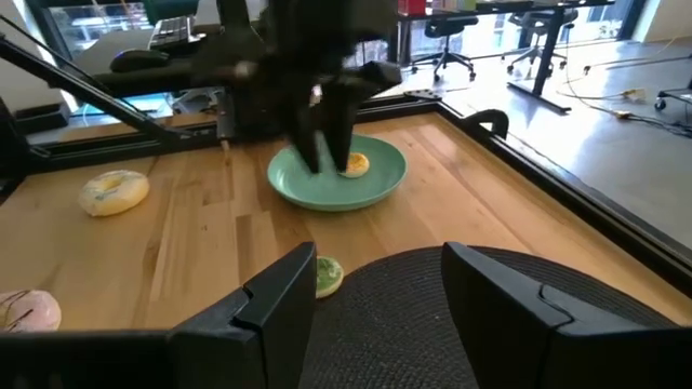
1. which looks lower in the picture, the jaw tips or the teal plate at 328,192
The jaw tips
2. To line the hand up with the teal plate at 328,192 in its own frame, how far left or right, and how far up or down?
Left by 45mm, down by 113mm
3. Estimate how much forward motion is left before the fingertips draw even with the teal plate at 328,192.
Around 368mm
